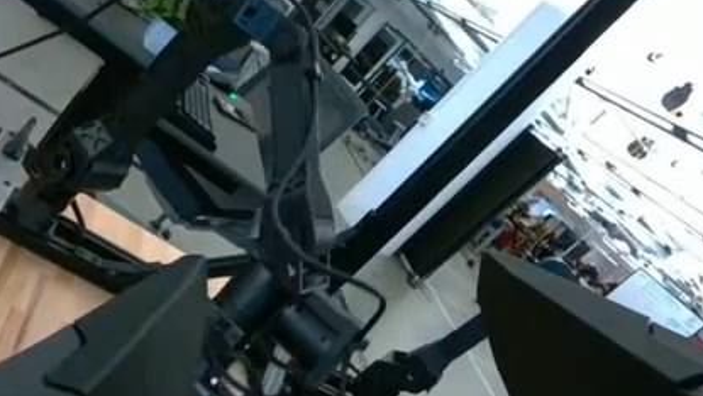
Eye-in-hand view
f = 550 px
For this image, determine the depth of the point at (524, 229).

about 5.14 metres

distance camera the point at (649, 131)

about 4.66 metres

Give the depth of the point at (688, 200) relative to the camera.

about 4.63 metres

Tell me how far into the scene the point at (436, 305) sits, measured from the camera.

about 4.69 metres

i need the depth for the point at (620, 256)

about 4.89 metres

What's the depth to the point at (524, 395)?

about 0.09 metres

